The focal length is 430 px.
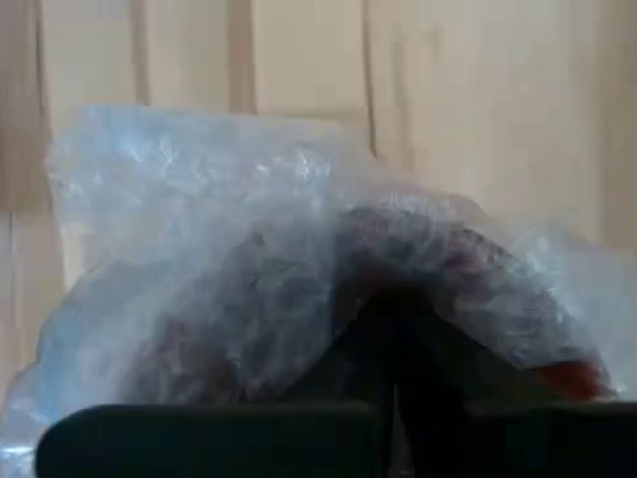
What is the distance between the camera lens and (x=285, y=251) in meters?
0.12

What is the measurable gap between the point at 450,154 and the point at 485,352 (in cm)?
8.9

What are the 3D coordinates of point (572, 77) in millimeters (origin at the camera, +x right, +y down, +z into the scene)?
(84, -54, 135)

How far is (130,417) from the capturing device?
0.114 feet

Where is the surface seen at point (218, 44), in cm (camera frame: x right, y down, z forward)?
(-3.3, -6.6, 14.9)

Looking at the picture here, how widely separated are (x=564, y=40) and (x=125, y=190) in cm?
15.8

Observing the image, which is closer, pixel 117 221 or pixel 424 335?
pixel 424 335

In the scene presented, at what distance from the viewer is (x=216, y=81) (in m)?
0.15

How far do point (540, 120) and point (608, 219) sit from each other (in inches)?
1.66

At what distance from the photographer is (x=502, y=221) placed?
0.472 feet

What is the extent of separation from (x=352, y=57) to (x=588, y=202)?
9.5 cm

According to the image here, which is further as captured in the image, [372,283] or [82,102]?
[82,102]

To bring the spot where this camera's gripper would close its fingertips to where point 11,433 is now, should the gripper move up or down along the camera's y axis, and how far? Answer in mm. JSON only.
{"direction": "down", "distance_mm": 58}

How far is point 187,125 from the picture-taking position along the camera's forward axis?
5.98 inches

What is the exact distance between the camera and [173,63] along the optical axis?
152mm

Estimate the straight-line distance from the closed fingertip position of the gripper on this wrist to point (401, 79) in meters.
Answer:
0.08

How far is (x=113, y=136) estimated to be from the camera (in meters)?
0.16

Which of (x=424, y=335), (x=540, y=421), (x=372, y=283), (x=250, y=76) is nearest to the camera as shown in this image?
(x=540, y=421)

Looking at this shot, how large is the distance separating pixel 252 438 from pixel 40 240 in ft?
0.55

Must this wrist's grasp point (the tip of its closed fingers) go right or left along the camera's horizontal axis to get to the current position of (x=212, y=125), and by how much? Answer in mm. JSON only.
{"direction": "left", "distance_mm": 56}

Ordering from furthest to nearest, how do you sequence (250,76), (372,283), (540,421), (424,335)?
(250,76) → (372,283) → (424,335) → (540,421)

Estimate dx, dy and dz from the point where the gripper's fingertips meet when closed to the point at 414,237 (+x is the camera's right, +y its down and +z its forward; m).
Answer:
(0.004, -0.020, 0.002)

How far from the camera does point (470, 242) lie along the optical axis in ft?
0.35

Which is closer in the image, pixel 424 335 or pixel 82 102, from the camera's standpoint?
pixel 424 335

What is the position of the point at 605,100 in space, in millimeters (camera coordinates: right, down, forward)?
(96, -46, 134)

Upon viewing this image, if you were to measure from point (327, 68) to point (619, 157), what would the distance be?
10.4cm

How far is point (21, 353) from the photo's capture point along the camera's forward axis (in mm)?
176
